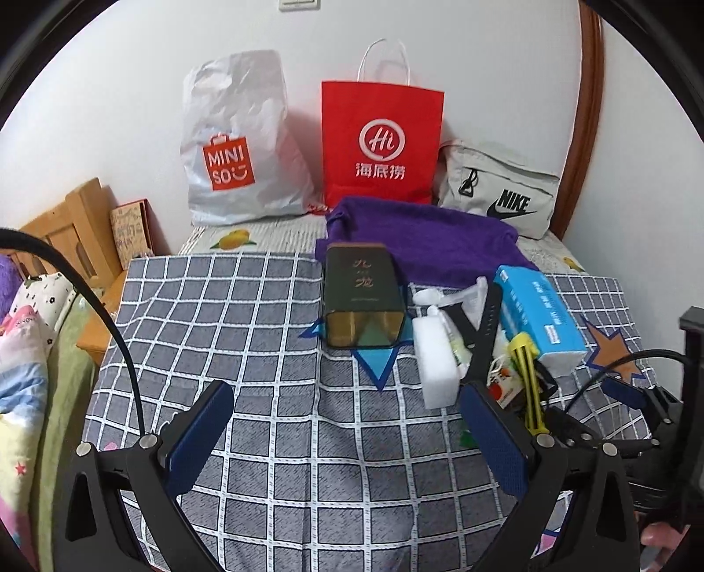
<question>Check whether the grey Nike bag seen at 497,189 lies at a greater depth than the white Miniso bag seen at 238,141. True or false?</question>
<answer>true</answer>
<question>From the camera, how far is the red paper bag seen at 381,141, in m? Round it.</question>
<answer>0.44 m</answer>
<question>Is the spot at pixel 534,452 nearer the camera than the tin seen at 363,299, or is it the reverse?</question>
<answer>the spot at pixel 534,452</answer>
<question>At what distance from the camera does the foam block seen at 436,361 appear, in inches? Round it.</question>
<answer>9 in</answer>
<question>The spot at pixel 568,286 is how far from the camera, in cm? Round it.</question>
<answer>38 cm</answer>
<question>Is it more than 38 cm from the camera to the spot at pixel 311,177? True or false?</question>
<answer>true</answer>
